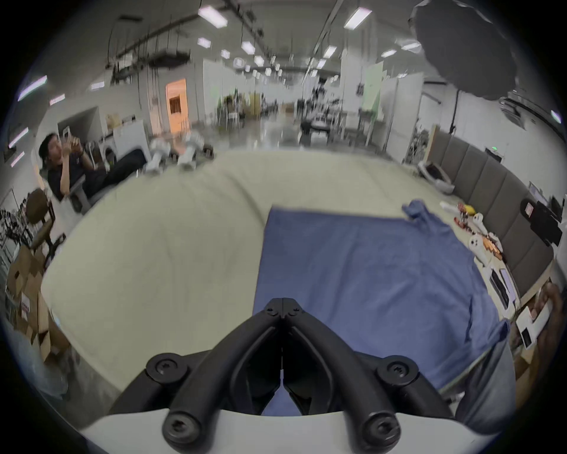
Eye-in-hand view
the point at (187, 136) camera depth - 26 inches
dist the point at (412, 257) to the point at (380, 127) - 159 inches
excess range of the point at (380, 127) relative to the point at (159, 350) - 111 inches
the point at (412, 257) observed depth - 13 inches
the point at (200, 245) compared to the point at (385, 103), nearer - The point at (200, 245)
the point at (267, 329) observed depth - 3 inches
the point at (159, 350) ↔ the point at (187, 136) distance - 34 inches
